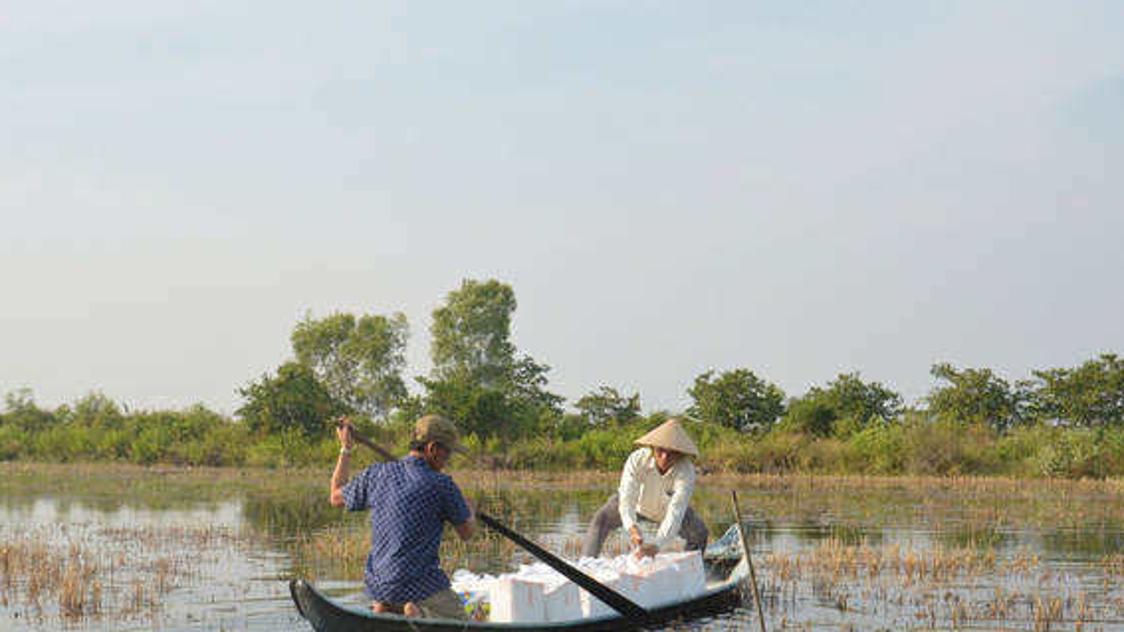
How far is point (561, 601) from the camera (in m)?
7.613
